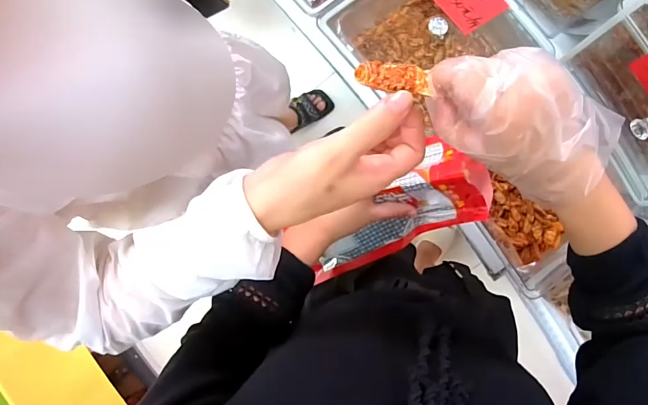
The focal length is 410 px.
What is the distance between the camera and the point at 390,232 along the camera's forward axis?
0.469 metres

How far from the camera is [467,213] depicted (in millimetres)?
410

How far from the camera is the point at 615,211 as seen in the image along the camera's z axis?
0.773 ft

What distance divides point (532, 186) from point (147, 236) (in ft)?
0.911

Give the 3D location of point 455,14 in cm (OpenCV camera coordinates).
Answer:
(20.5, -31.2, 58.9)

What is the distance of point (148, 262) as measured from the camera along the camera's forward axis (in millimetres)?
278

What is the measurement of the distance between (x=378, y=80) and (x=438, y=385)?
0.197 metres

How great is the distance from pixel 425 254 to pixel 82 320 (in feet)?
3.408

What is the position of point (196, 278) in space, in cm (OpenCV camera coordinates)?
(-8.8, 5.1, 26.7)

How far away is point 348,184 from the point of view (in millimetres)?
242

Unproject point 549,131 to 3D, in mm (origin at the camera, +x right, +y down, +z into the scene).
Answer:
(128, -44, 206)

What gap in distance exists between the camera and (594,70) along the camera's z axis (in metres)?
0.535

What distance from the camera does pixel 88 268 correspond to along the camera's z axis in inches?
10.61

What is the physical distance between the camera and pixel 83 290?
264 mm

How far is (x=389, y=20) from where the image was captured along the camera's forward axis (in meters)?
0.743

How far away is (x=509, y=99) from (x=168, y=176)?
12.96 inches

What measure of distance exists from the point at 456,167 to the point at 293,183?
0.204m
